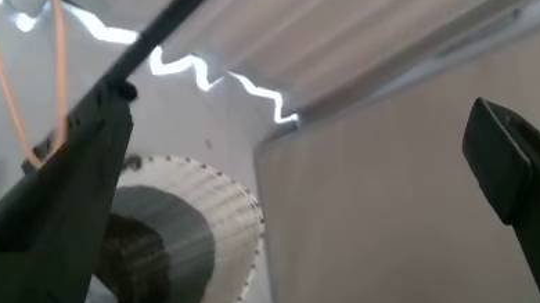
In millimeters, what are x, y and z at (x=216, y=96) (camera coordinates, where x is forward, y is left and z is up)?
(1625, 193, 202)

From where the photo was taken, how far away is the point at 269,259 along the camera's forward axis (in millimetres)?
1523

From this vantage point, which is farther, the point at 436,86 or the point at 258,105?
the point at 258,105

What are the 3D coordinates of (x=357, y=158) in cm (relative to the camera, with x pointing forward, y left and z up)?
(138.2, -26.9, -2.0)

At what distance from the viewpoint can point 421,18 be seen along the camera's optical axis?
140.7cm

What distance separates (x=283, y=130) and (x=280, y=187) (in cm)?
33.3

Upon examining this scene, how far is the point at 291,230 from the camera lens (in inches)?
58.54

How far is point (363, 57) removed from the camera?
61.75 inches

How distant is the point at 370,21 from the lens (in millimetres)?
1446

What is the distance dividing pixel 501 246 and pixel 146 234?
83.2cm

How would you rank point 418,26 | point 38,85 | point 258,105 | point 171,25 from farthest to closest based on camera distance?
point 258,105
point 418,26
point 38,85
point 171,25

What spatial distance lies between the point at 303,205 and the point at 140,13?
2.596 feet

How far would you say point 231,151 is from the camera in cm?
158.0

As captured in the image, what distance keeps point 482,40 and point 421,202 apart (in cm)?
52.5

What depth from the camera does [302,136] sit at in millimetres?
1550

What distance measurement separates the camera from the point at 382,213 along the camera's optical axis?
1278 mm

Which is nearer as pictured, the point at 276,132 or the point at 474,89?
the point at 474,89

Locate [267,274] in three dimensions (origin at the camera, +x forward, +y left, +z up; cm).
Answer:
(150.6, 0.7, -40.5)

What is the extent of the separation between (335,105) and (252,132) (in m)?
0.328

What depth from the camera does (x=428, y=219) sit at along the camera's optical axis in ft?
3.898

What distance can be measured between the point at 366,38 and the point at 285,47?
0.275 metres

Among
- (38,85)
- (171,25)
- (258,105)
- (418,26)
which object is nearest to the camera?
(171,25)
